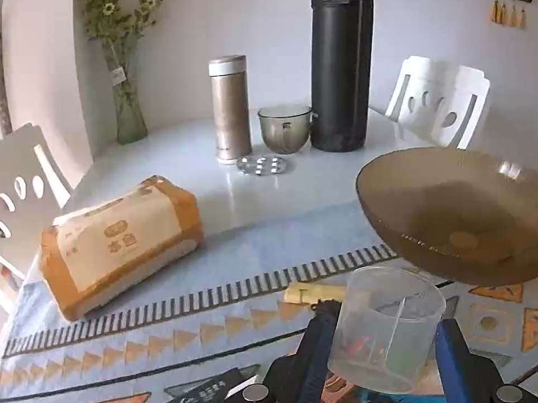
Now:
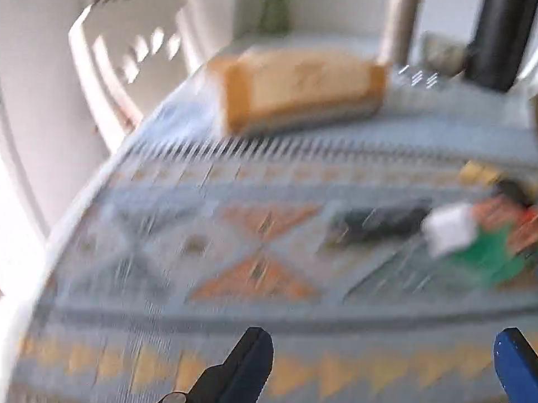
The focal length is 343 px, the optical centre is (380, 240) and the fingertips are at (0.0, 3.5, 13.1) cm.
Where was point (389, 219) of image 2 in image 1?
[204, 395]
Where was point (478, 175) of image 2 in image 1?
[299, 302]
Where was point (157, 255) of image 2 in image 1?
out of view
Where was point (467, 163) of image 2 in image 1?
[285, 292]
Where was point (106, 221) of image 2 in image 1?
out of view
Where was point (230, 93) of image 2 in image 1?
[54, 285]
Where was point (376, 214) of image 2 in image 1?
[193, 390]
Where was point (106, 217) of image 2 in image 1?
out of view
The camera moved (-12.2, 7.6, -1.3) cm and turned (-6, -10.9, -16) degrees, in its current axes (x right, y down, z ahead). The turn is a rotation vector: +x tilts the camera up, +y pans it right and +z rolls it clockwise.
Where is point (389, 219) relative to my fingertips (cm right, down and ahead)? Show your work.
Match in image 1: (204, 395)
Lens distortion: too large to triangulate
Estimated depth ~ 25.1 cm
Right of the camera = (x - centre x) * depth / focal length = (389 - 380) * 25.1 / 343 = 0.7 cm
Down from the camera = (y - centre y) * depth / focal length = (219 - 240) * 25.1 / 343 = -1.5 cm
Offset = (right, down, depth) - fingertips = (0.7, -1.5, 25.1) - (0.0, 3.5, 13.1) = (0.7, -5.0, 12.0) cm
Between the fingers? no
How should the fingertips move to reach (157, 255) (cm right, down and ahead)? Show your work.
Match in image 1: out of view, so can't triangulate
Estimated depth ~ 20.1 cm
Right of the camera ~ -15.4 cm
Down from the camera ~ 1.0 cm
Offset = (right, down, depth) - fingertips = (-15.4, 1.0, 20.1) - (0.0, 3.5, 13.1) = (-15.4, -2.5, 7.0) cm
Between the fingers? no
